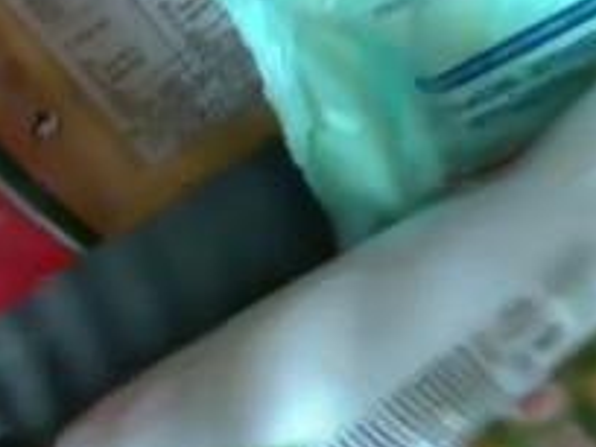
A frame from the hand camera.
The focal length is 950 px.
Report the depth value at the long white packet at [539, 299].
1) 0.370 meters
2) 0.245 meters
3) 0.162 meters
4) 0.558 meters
3)
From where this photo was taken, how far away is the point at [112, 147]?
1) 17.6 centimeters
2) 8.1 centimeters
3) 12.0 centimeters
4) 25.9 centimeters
1)
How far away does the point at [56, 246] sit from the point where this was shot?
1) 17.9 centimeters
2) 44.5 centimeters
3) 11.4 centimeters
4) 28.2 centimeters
1)
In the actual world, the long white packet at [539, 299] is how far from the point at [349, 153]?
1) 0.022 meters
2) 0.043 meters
2)
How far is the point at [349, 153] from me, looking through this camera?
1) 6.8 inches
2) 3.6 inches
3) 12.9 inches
1)
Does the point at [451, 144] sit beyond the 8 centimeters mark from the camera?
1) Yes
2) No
1)
